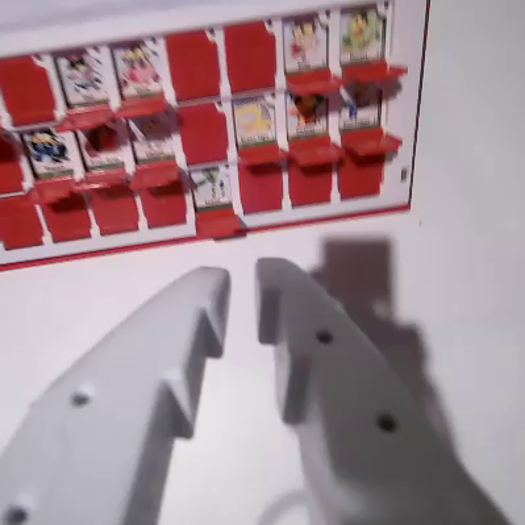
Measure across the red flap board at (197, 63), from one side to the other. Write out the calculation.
Physical span ≈ 2.6 cm
Edge pixels: (169, 68), (217, 61)
Span in pixels = √((217 - 169)² + (68 - 61)²) = 49 px
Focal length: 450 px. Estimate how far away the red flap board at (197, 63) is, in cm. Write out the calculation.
Depth = focal length × physical span / span in pixels = 450 × 2.6 / 49 = 23.9 cm
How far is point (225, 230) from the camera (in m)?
0.291
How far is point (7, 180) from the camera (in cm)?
27.3
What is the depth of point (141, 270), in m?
0.304
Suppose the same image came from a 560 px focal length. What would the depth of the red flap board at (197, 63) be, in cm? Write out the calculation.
Depth = focal length × physical span / span in pixels = 560 × 2.6 / 49 = 29.7 cm
